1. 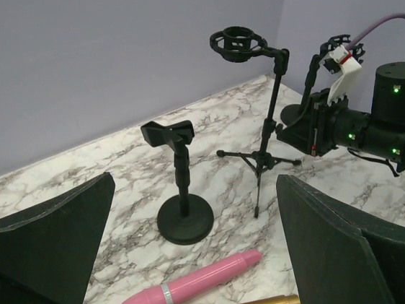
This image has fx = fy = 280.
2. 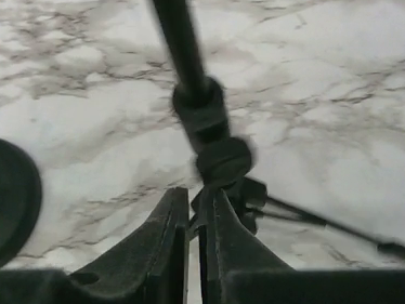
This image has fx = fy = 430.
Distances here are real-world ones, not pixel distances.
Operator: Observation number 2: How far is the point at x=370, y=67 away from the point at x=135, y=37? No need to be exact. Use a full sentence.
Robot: The point at x=135, y=37 lies at a distance from the point at x=370, y=67 of about 19 centimeters.
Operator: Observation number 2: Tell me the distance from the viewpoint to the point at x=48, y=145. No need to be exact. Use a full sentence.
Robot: The photo places the point at x=48, y=145 at a depth of 33 centimeters.
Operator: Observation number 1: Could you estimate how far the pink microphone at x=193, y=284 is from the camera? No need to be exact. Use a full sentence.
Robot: Judging by eye, the pink microphone at x=193, y=284 is 43 centimeters from the camera.
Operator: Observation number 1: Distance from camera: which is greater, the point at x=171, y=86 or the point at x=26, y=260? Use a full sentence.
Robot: Between the point at x=26, y=260 and the point at x=171, y=86, the one that lies farther from the camera is the point at x=171, y=86.
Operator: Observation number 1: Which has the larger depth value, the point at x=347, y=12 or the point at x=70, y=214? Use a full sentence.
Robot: Of the point at x=347, y=12 and the point at x=70, y=214, the more remote from the camera is the point at x=347, y=12.
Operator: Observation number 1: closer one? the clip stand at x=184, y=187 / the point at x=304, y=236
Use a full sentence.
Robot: The clip stand at x=184, y=187 and the point at x=304, y=236 differ in depth, and the closer of them is the point at x=304, y=236.
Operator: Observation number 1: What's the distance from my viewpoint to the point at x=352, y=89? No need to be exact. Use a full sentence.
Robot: The point at x=352, y=89 appears at a camera distance of 79 centimeters.
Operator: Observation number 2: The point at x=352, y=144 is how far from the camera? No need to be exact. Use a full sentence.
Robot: The point at x=352, y=144 lies at roughly 30 centimeters from the camera.
